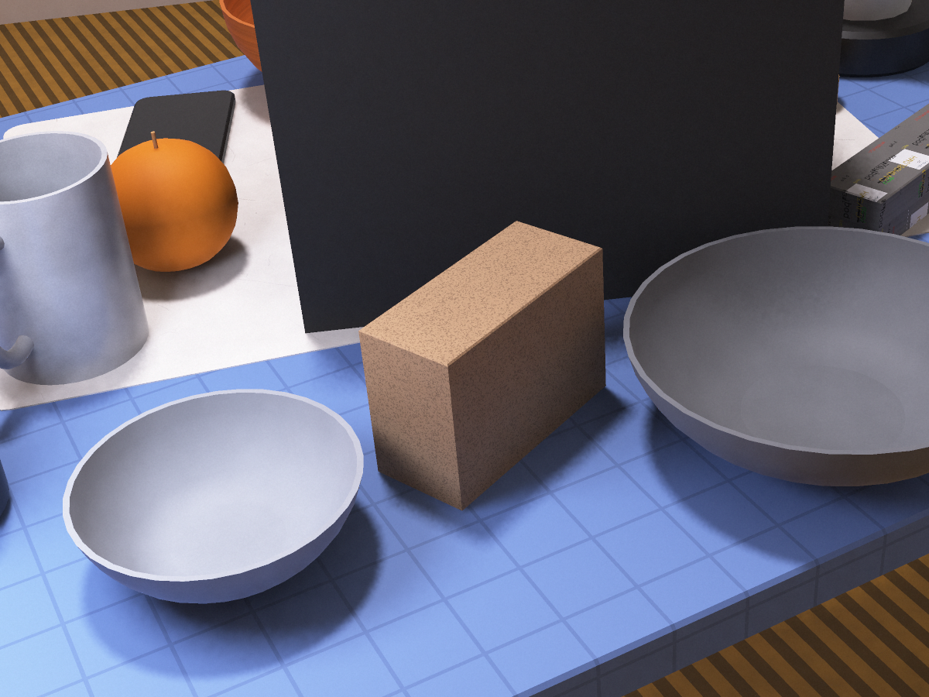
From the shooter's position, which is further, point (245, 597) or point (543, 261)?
point (543, 261)

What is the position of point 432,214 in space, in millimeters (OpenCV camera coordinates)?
(-18, -73, 783)

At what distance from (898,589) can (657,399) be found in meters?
1.31

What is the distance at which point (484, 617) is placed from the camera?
2.035 ft

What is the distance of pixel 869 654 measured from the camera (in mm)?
1758

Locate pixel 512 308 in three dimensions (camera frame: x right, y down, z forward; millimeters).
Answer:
(22, -19, 666)

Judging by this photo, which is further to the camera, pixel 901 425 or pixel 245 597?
pixel 901 425

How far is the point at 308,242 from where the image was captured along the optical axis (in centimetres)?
78.5

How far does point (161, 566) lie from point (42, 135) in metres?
0.28

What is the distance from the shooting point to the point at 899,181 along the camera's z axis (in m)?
0.84

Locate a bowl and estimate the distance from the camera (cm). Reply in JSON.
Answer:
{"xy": [214, 494], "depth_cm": 69.7}

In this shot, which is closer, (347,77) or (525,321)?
(525,321)

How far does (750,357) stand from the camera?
0.76 m

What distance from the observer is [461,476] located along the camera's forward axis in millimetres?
669

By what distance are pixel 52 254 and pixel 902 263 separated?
0.45m

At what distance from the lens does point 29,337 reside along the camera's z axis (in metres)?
0.78

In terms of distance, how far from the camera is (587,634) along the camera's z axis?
60.7 centimetres

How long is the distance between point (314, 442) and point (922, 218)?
41.3 centimetres
